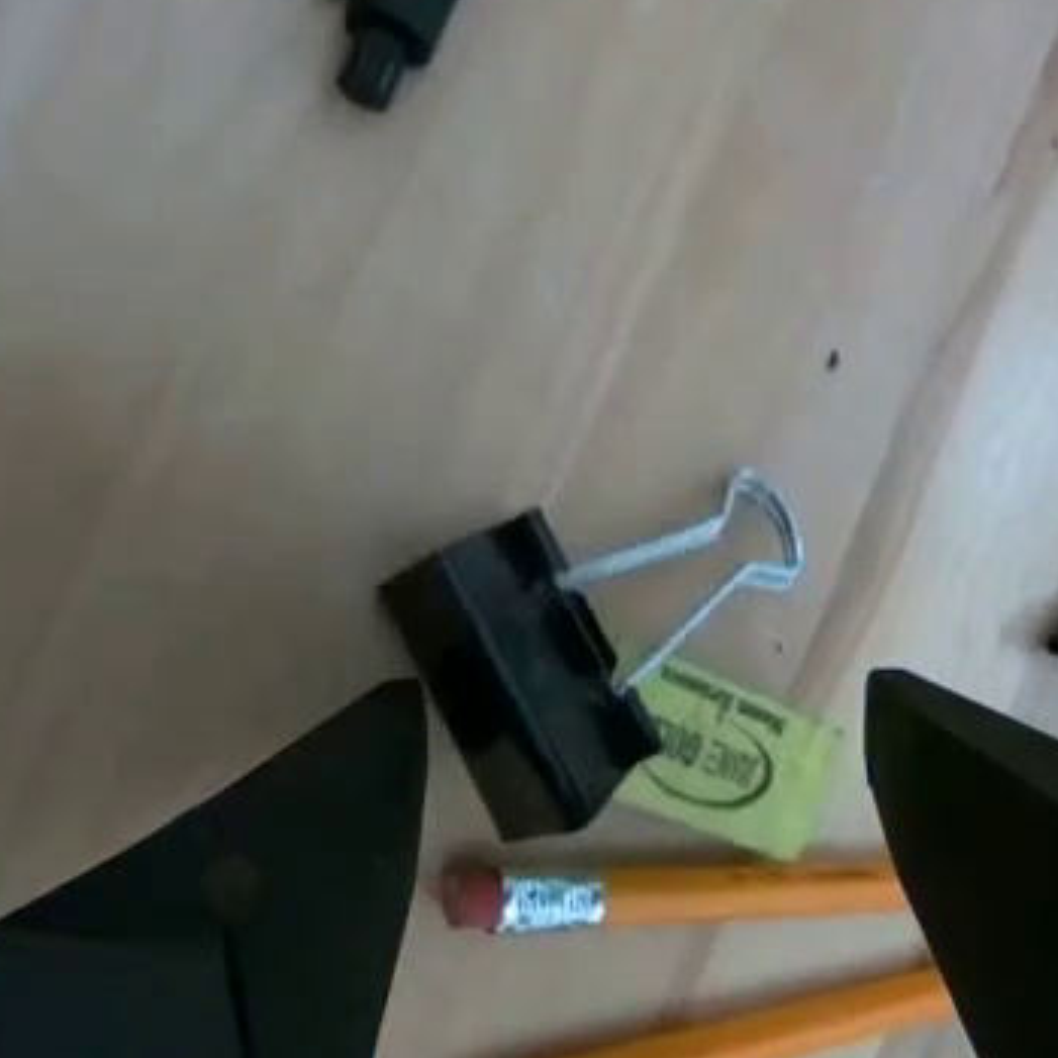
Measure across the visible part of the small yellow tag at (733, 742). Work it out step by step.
Real size ≈ 2.0 cm
Edges: (701, 830), (753, 691)
Apparent size = √((753 - 701)² + (830 - 691)²) = 148 px
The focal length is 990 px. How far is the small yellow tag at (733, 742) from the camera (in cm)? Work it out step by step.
Distance from the camera = focal length × real size / apparent size = 990 × 2.0 / 148 = 13.4 cm
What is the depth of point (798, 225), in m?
0.133
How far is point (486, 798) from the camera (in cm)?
10.7
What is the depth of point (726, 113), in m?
0.126
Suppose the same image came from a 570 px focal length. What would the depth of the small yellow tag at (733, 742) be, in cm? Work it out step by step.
Distance from the camera = focal length × real size / apparent size = 570 × 2.0 / 148 = 7.7 cm
